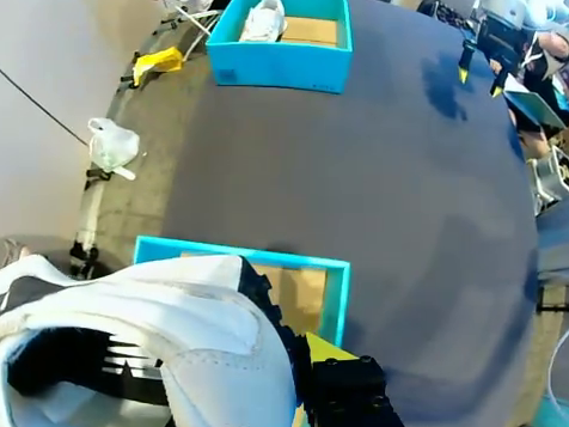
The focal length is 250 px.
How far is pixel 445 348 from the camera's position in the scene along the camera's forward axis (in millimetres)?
397

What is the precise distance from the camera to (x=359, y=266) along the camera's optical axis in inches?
17.63

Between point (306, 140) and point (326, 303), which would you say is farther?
point (306, 140)

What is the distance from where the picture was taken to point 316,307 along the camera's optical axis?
423mm

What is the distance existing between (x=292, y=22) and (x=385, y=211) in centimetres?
65.4

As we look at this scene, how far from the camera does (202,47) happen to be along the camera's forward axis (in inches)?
66.14

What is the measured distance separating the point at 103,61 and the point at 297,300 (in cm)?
203.7

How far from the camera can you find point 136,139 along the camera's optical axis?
4.600 ft

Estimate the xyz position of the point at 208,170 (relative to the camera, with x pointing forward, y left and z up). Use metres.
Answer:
(0.501, 0.156, 0.090)

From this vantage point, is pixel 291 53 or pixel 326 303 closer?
pixel 326 303

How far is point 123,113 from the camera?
1499 millimetres

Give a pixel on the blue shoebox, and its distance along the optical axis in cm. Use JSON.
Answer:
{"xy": [337, 292], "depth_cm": 32.5}

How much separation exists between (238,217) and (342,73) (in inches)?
14.94

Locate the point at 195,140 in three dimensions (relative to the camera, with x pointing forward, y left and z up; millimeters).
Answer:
(522, 196, 165)

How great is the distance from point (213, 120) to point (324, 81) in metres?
0.266

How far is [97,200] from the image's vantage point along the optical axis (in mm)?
1320

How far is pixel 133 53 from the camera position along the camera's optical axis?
5.140ft

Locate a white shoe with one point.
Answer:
[145, 341]

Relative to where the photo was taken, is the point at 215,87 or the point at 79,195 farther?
the point at 79,195
